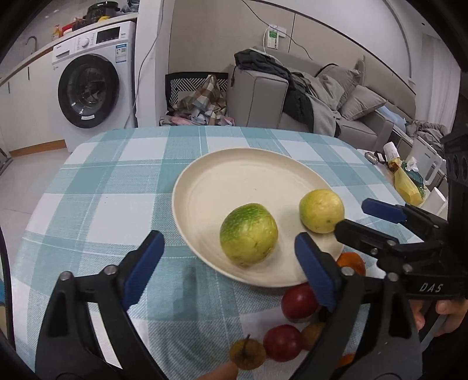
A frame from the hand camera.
Query: Quick one: the green fruit at (249,230) or the cream round plate, which is farther out from the camera?
Result: The cream round plate
Query: Could you tell me the width of the green fruit at (249,230), in inches? No need to be exact. Spell it out.
Result: Two inches
Query: how far apart the green fruit at (249,230) and the cream round plate at (221,181)
(in inches) No need to be exact. Spell it out.
Result: Four inches
